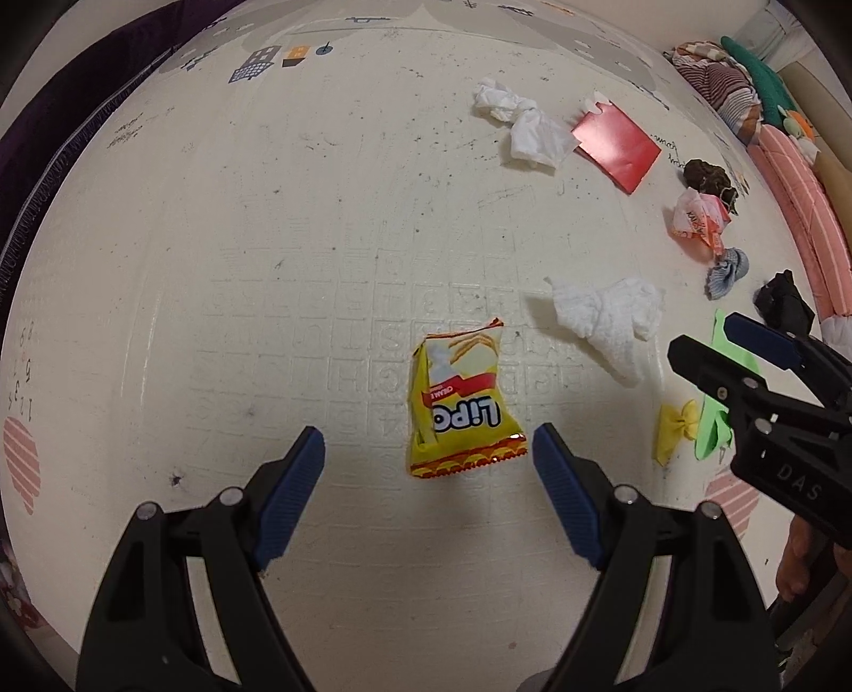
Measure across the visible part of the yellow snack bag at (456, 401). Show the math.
Actual size ≈ 7.8 cm
Opposite edges: (443, 333), (469, 469)
Apparent size = √((469 - 443)² + (469 - 333)²) = 138 px
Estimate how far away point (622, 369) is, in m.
0.20
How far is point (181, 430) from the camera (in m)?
0.16
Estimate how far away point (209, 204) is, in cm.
20.5
